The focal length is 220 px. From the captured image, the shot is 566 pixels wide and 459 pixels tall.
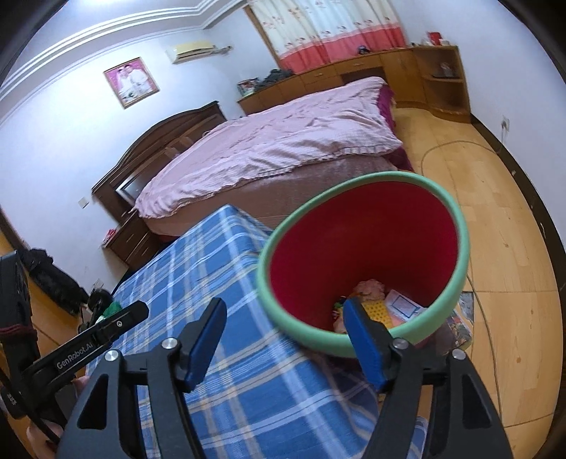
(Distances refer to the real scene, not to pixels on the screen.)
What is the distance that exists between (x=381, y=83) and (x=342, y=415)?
2.032 meters

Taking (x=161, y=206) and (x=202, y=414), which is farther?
(x=161, y=206)

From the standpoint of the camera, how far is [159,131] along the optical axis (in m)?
1.925

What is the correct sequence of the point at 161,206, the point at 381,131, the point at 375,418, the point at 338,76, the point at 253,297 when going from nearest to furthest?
the point at 375,418
the point at 253,297
the point at 381,131
the point at 161,206
the point at 338,76

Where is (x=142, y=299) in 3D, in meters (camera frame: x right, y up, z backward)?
(-0.313, -0.119, -0.394)

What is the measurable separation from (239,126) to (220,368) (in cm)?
240.6

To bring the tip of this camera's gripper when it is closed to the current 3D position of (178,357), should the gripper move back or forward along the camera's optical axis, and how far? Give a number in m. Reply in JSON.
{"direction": "back", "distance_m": 0.059}

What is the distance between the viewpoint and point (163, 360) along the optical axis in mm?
63

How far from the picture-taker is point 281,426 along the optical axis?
139 mm

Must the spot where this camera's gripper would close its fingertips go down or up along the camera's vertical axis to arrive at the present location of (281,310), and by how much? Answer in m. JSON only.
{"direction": "down", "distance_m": 0.024}

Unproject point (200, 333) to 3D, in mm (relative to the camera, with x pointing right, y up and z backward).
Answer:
(-36, -37, -82)

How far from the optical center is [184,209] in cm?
119.7

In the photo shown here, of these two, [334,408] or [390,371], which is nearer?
[390,371]

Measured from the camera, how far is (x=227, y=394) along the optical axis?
0.181 m

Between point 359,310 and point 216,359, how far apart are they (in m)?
0.195

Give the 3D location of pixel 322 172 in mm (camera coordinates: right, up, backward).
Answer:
(127, 243, -685)

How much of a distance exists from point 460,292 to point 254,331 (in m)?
0.211

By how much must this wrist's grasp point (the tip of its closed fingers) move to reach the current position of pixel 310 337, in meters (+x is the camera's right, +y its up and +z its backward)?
(0.021, -0.039, -0.037)

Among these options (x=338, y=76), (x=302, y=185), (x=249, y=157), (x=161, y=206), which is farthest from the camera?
(x=338, y=76)

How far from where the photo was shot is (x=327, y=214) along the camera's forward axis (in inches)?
12.72

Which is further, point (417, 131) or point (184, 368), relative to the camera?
point (417, 131)

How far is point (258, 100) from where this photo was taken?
279.5cm

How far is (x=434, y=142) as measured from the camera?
1271 millimetres

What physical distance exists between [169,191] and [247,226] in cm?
124.2

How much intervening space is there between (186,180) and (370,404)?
1432mm

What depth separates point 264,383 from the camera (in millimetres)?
177

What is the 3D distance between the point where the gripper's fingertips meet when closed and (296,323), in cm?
5.9
